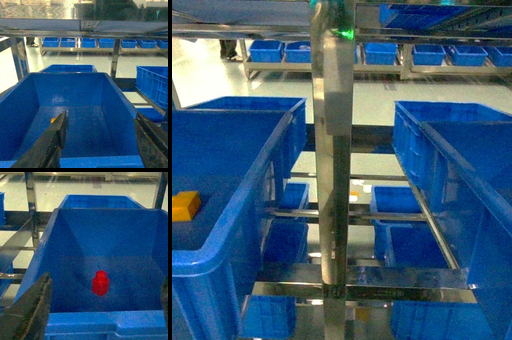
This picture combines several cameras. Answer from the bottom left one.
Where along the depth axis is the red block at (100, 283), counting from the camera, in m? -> About 0.498 m.
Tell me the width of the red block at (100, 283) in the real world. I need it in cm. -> 4.2 cm
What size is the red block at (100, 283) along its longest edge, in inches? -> Maybe 2.5 in.
